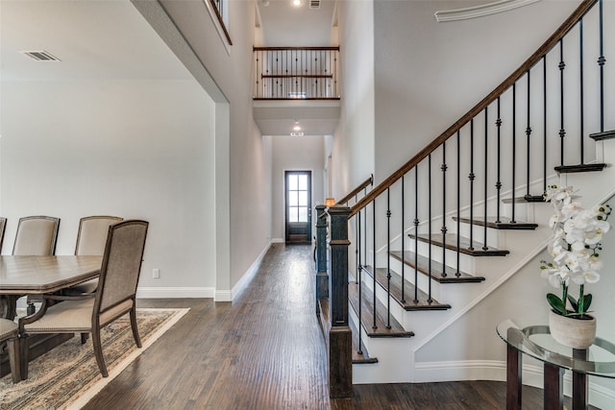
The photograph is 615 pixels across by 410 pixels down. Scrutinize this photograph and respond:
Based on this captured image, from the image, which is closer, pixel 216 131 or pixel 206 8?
pixel 206 8

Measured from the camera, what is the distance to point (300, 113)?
5.32m

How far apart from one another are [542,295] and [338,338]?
1344 mm

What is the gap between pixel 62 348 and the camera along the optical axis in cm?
242

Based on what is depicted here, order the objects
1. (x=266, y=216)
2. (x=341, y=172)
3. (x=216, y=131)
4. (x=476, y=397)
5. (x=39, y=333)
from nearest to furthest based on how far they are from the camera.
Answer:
(x=476, y=397)
(x=39, y=333)
(x=216, y=131)
(x=341, y=172)
(x=266, y=216)

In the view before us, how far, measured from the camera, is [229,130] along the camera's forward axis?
3641mm

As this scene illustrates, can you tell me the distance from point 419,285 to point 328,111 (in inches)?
151

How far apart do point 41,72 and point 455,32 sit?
4.65 m

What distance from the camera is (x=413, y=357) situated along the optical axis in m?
1.93

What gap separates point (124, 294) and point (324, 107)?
4.20 m

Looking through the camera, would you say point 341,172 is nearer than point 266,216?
Yes

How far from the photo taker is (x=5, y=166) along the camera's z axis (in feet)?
12.1

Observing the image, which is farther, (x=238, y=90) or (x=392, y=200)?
(x=238, y=90)

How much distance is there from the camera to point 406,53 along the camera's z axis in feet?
9.64

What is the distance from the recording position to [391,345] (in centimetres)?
191

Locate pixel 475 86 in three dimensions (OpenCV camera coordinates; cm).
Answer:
(168, -118, 292)

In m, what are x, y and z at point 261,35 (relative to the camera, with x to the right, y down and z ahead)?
(-1.07, -4.00, 6.88)

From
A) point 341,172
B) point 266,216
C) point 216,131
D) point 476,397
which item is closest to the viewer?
point 476,397

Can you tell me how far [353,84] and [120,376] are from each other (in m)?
3.97

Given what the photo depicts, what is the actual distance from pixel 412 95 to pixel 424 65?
0.32 meters

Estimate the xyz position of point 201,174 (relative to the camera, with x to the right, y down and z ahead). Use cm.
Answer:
(-137, -40, 377)

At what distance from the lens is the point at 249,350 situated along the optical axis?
2383mm

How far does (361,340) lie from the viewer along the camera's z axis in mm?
2074
